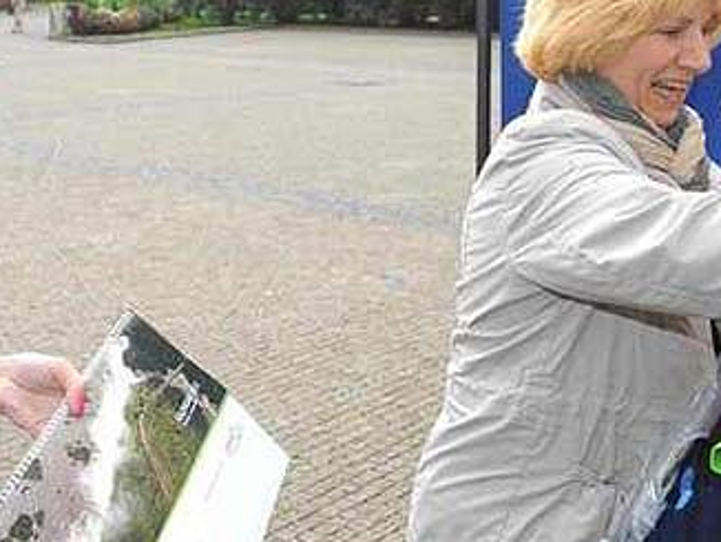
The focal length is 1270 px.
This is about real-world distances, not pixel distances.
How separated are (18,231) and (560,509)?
670 centimetres

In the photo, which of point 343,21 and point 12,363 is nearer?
point 12,363

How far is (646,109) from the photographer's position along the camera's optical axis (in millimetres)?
1620

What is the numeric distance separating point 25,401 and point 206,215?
21.8ft

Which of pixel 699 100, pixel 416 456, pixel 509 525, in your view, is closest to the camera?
pixel 509 525

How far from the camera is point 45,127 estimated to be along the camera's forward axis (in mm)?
12061

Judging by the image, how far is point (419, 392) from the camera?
5156 mm

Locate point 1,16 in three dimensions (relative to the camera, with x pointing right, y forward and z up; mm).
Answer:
(-8368, 29169, 5919)

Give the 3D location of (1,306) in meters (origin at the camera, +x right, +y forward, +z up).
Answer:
(-1.81, 6.32, -0.18)

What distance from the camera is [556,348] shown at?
1601 mm

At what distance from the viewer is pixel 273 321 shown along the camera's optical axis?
6105 mm

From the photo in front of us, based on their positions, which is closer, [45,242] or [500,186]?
[500,186]

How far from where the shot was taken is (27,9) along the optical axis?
3082cm

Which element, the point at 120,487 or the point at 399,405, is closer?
the point at 120,487

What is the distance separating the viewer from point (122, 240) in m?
7.65

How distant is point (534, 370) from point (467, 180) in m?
8.17

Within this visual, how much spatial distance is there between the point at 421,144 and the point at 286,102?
313 cm

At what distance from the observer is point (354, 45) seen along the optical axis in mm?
21921

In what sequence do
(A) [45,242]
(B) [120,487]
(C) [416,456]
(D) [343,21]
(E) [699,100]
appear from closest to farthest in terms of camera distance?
(B) [120,487], (E) [699,100], (C) [416,456], (A) [45,242], (D) [343,21]

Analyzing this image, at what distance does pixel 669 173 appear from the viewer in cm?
161

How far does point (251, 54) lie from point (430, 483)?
18.8 metres

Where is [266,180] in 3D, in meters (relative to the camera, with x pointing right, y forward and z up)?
(-0.71, 9.49, 0.68)

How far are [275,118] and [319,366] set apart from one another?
24.7ft
